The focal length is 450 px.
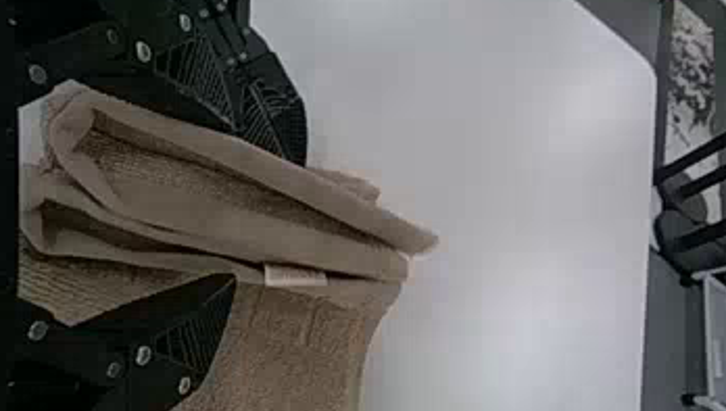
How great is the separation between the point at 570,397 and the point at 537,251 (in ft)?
0.379

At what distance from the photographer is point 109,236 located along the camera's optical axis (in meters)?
0.237

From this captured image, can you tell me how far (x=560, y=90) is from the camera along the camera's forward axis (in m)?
0.498

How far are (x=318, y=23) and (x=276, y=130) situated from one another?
0.543 feet

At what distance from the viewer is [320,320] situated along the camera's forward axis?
26.6cm

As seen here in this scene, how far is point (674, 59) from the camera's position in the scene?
2.774 meters

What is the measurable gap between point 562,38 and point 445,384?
0.466m

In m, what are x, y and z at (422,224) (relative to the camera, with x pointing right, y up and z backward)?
(0.046, -0.014, -0.345)

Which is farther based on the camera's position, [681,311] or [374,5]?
[681,311]

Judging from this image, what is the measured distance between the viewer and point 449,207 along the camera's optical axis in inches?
14.27

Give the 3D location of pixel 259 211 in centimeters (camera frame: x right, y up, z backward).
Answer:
(-5.7, -0.3, -25.8)

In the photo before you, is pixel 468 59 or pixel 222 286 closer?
pixel 222 286

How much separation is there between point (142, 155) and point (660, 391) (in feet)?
5.850

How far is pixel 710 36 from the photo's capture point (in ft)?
10.673

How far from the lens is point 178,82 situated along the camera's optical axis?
168mm

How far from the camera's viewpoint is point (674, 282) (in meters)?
1.752

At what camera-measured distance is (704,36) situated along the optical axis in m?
3.191

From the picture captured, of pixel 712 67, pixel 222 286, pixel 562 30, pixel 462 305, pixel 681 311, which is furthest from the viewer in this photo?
pixel 712 67

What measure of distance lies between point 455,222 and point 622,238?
19.3 centimetres

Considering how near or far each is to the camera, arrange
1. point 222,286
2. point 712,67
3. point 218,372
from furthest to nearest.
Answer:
point 712,67 → point 218,372 → point 222,286

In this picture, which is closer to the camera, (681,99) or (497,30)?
(497,30)

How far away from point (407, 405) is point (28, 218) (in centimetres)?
22.4

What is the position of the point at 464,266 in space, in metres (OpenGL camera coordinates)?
(0.077, -0.046, -0.341)
